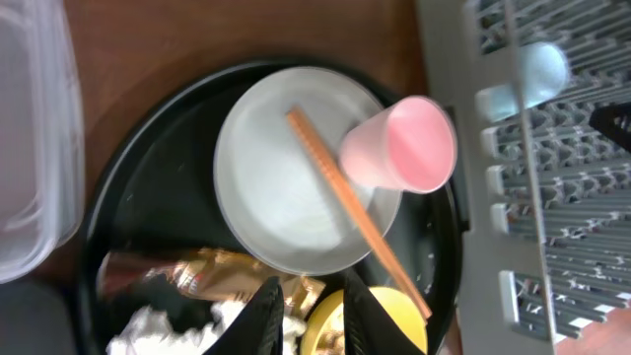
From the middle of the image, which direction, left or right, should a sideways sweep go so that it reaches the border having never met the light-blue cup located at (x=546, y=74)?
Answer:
left
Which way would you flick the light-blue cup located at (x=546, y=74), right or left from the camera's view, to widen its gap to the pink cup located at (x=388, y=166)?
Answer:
right
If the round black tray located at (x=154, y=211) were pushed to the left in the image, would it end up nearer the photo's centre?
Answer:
no
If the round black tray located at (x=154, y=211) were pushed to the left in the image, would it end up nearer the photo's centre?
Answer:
no
